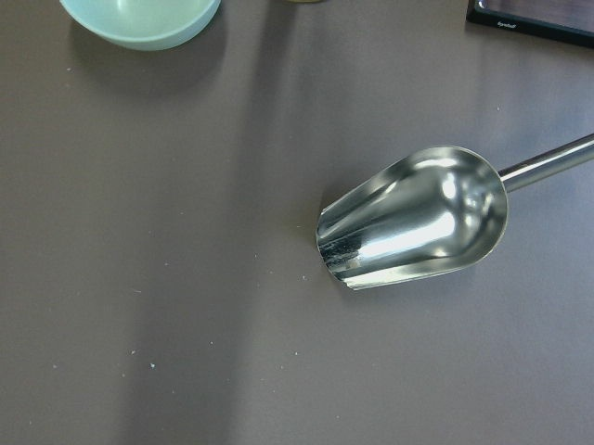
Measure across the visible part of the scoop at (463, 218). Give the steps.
Real size ≈ 9.1 cm
Edge pixels: (443, 147), (476, 262)
Apparent size = √((476 - 443)² + (262 - 147)²) = 120 px
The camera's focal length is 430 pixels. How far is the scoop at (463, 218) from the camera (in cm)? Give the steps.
Distance = focal length · real size / apparent size = 430 · 9.1 / 120 = 32.6 cm
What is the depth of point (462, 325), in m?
0.357
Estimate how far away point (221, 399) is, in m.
0.350
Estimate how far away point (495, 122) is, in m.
0.368
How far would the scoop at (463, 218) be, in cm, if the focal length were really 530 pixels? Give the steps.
Distance = focal length · real size / apparent size = 530 · 9.1 / 120 = 40.2 cm
